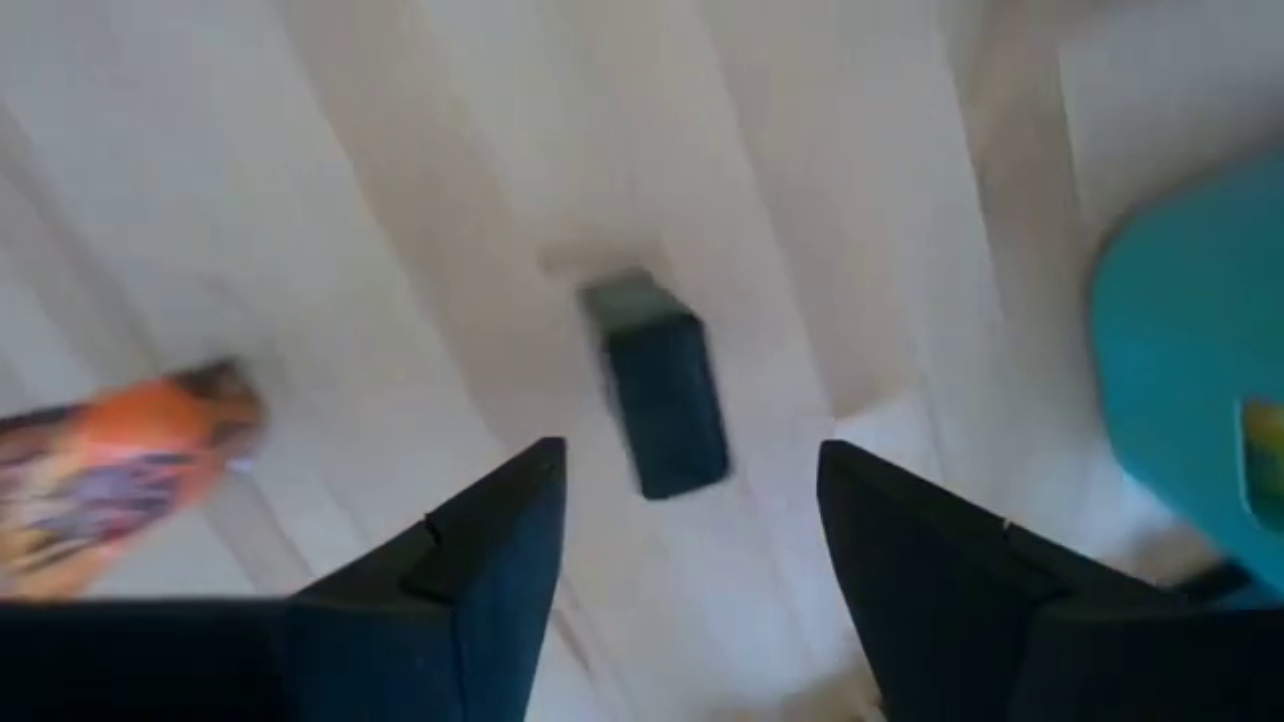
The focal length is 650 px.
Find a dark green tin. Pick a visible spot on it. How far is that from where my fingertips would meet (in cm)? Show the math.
Where the fingertips would meet: pixel (702, 468), depth ≈ 10.9 cm
Dark green tin: pixel (657, 386), depth ≈ 19.5 cm
Forward = object depth - fingertip depth = 19.5 - 10.9 = 8.6 cm
Right of the fingertips ≈ -0.5 cm
Down from the fingertips ≈ -1.0 cm
Straight-line distance = √(forward² + right² + down²) = √(8.6² + (-0.5)² + (-1.0)²) = 8.7 cm
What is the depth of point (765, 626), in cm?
32.9
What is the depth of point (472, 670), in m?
0.06
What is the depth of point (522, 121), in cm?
24.5
